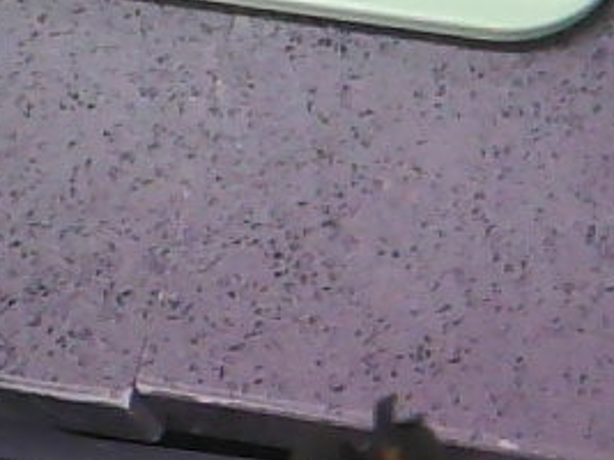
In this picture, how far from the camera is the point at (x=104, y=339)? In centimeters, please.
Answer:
30.0 centimeters
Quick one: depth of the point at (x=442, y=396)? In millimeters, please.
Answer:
285 millimeters
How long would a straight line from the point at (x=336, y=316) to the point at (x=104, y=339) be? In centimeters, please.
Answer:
6.1 centimeters
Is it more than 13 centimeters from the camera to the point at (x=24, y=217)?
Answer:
Yep
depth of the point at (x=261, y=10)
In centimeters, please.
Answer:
33.9 centimeters
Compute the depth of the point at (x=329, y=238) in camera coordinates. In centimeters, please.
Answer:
30.6 centimeters
